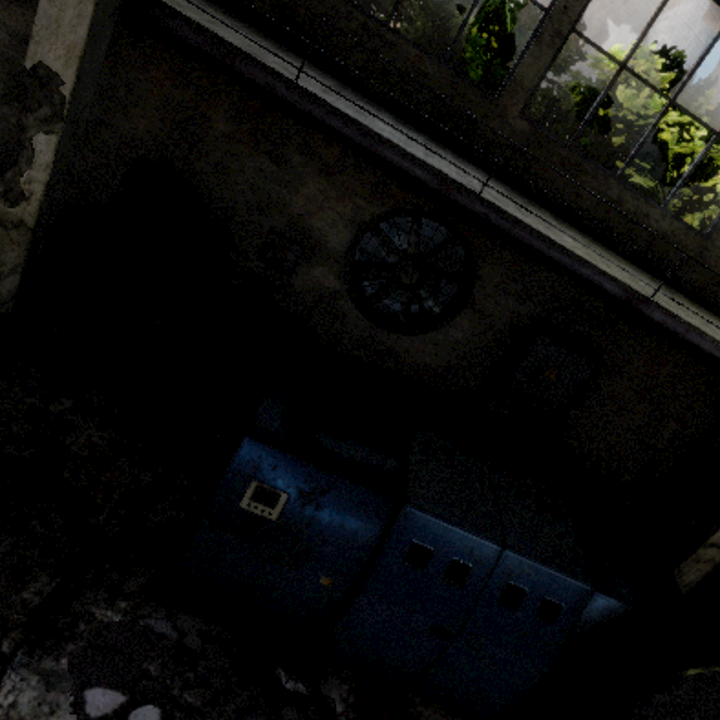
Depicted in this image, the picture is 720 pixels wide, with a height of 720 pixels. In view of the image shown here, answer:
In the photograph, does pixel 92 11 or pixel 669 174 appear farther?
pixel 669 174

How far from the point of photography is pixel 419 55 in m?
8.25

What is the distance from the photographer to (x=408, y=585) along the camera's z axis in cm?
523

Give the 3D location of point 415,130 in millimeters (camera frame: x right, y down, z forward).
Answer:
(876, -3355, 8524)

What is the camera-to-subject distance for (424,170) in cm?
667

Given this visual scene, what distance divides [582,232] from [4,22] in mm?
8813

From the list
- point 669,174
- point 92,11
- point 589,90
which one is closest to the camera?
point 92,11

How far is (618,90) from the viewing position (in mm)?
13709

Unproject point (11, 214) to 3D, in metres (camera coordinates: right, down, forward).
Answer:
(-3.68, -1.57, 6.82)

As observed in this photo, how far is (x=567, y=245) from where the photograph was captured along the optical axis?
691 cm

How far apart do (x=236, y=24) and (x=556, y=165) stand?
484 centimetres

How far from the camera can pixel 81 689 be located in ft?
15.3

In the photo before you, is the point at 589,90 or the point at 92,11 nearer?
the point at 92,11

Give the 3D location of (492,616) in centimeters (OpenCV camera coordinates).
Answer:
(127, 240, 534)

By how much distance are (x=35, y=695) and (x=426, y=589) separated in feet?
9.98

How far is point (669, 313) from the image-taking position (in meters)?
6.99

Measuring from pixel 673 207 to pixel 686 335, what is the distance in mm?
7987

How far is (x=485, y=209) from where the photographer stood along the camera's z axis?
679cm

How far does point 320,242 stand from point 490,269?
2.83 metres

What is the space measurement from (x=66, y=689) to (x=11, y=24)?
28.2 ft

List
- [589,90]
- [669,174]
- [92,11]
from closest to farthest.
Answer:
1. [92,11]
2. [669,174]
3. [589,90]

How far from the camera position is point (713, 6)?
62663mm
